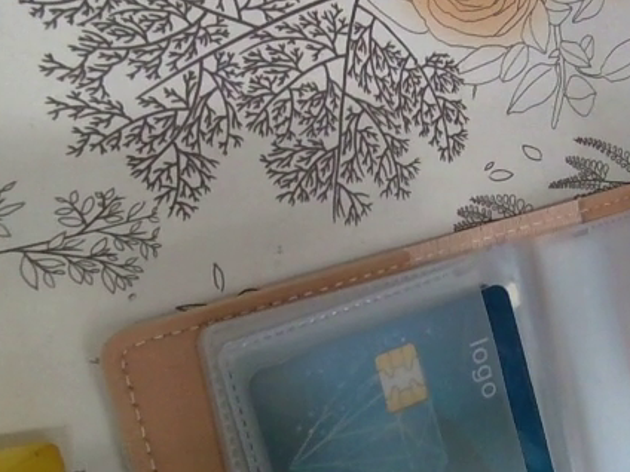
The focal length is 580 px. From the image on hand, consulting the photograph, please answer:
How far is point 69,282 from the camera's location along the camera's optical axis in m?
0.10

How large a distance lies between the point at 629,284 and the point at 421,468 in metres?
0.07

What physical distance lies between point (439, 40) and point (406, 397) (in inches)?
2.95

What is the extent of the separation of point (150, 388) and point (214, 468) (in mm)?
18

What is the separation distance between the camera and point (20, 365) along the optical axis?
96 mm

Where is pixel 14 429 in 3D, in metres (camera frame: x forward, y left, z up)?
(0.095, 0.049, -0.032)

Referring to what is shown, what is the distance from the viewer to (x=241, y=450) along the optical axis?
0.336 ft

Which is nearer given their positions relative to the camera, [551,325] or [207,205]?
[207,205]

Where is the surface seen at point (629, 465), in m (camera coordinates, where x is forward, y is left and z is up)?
(0.128, -0.073, -0.053)

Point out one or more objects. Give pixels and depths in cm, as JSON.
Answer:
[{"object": "brown card holder", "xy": [167, 431], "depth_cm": 10.2}]

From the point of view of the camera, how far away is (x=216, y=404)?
0.336ft

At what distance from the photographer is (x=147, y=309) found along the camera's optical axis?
10.3cm

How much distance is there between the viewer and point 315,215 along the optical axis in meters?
0.11

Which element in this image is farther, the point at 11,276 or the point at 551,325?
the point at 551,325

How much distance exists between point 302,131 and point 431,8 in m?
0.04

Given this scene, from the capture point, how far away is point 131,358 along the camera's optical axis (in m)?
0.10

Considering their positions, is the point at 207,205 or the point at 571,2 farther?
the point at 571,2

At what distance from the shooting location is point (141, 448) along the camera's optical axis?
0.331ft
